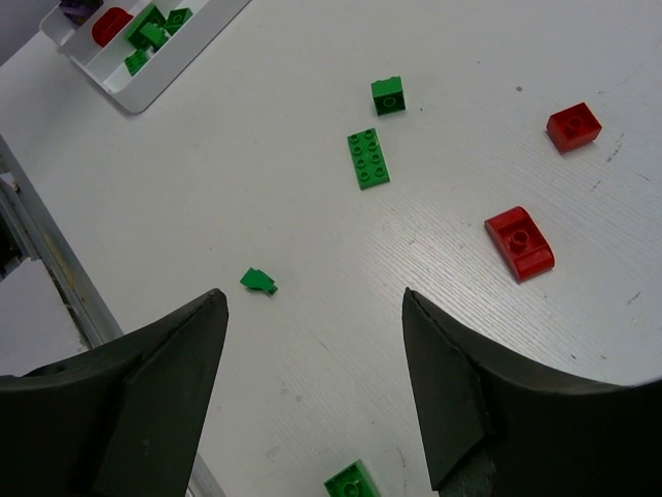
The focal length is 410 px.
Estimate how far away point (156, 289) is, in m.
0.453
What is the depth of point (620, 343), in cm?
31.9
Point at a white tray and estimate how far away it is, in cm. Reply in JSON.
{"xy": [101, 64], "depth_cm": 57.5}
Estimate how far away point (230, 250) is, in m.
0.443
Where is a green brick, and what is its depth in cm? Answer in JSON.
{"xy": [364, 144], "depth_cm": 43.1}
